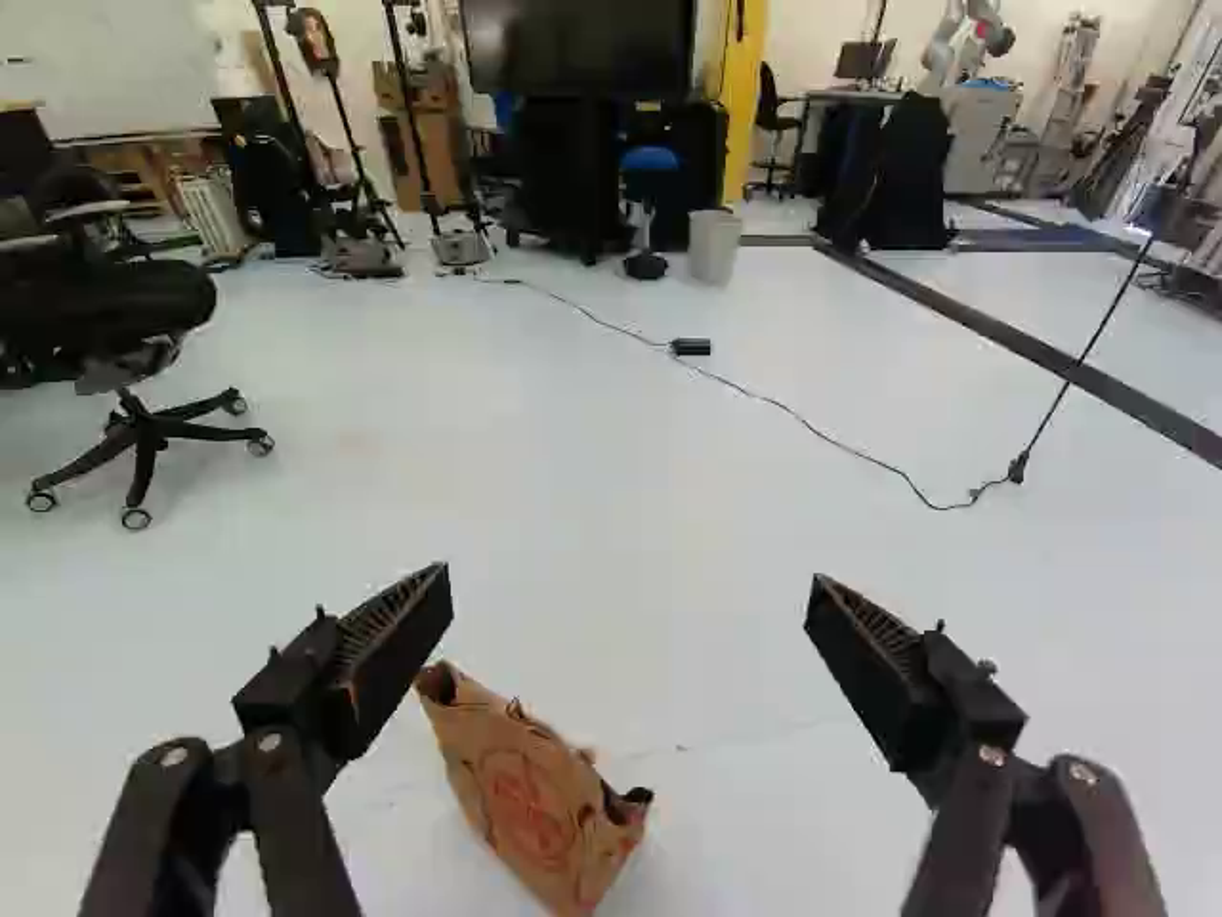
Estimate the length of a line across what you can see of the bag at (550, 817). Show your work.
Actual size ≈ 32.8 cm
Edge pixels: (437, 739), (622, 866)
Size in pixels = √((622 − 437)² + (866 − 739)²) = 224 px
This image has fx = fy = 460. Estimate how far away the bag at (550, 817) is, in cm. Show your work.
Depth = focal length × actual size / size in pixels = 460 × 32.8 / 224 = 67.4 cm
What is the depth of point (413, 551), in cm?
124.5
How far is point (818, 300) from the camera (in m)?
2.76
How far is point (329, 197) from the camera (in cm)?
309.0
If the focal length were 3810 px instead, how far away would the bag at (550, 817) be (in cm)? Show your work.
Depth = focal length × actual size / size in pixels = 3810 × 32.8 / 224 = 557.9 cm
